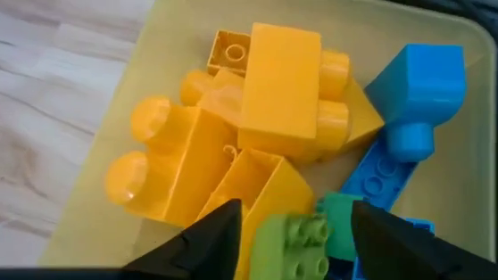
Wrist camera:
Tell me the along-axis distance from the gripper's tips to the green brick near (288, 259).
6 millimeters
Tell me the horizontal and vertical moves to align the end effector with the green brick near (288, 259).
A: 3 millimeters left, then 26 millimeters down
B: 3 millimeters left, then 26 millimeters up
A: 3 millimeters left, then 26 millimeters down
